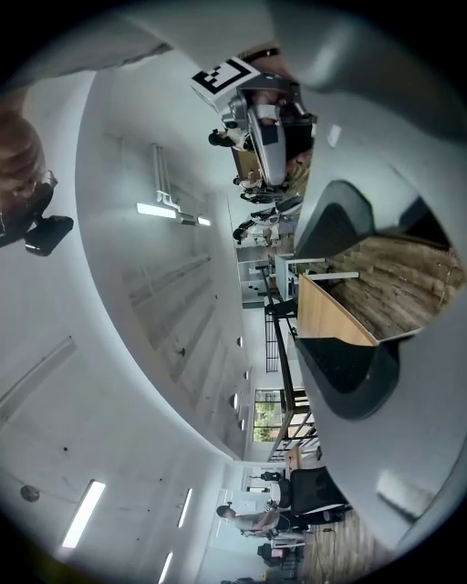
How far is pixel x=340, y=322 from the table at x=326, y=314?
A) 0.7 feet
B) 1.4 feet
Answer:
A
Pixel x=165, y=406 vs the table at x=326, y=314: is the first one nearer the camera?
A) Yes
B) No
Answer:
B
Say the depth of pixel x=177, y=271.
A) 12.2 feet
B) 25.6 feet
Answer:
A
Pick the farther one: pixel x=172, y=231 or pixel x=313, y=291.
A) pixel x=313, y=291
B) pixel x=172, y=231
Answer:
B
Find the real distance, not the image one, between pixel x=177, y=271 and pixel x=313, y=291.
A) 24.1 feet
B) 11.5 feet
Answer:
B
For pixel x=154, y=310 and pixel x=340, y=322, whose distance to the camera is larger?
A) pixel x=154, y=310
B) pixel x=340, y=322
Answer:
A
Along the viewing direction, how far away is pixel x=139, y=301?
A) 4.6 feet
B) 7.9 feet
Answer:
B
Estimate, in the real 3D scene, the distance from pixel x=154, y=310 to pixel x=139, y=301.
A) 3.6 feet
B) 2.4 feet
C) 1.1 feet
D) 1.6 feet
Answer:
B
